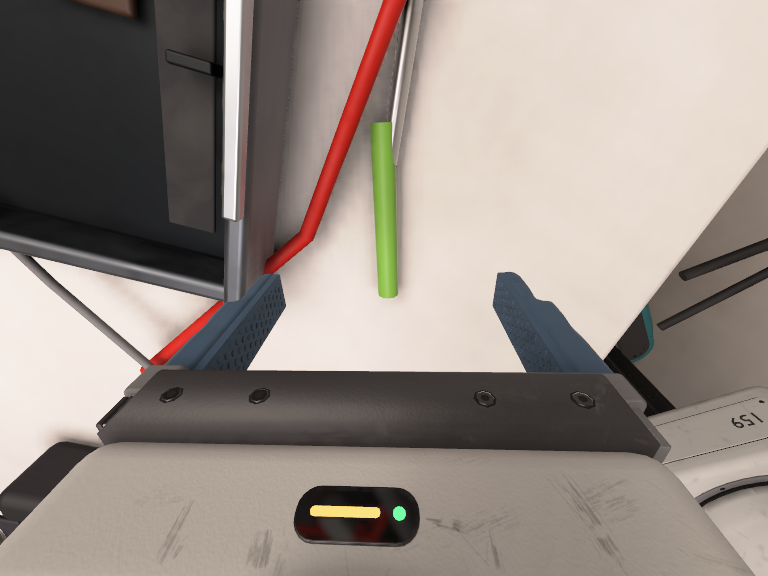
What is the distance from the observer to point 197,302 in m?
0.339

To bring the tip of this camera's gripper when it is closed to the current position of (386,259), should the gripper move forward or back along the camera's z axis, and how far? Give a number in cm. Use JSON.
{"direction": "forward", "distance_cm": 12.0}

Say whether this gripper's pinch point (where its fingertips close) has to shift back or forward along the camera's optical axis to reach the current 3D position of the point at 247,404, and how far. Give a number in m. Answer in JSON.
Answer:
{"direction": "back", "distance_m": 0.095}

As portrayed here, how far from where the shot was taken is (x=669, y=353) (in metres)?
0.949

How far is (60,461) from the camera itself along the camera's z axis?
0.431 meters

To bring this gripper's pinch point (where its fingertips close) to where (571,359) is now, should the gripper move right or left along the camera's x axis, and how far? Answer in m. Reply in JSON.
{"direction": "right", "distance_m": 0.056}

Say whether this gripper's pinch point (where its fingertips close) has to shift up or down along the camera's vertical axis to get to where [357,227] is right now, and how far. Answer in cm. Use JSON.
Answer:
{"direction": "up", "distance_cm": 5.8}

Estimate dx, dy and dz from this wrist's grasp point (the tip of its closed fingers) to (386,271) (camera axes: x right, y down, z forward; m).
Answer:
(0.001, -0.016, 0.126)

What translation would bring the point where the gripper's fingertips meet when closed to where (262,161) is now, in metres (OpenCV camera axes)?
(-0.088, -0.091, 0.058)

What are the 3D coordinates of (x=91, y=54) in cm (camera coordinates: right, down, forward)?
(-20.9, -16.7, 22.3)

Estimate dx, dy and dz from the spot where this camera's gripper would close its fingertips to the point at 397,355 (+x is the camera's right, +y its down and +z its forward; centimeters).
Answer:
(1.4, 7.7, 19.7)

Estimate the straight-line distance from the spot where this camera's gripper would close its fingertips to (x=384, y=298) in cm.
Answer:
16.3

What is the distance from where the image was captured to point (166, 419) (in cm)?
6.6

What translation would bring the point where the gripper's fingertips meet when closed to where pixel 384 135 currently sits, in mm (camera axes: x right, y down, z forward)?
(-1, -117, 73)

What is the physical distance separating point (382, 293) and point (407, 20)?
8.18 inches

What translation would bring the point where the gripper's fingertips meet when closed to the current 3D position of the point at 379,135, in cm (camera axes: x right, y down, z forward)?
(-0.5, -11.7, 7.4)

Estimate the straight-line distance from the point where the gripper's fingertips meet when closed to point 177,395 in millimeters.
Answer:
107

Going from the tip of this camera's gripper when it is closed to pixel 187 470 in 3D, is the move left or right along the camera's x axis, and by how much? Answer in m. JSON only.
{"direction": "left", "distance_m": 0.036}
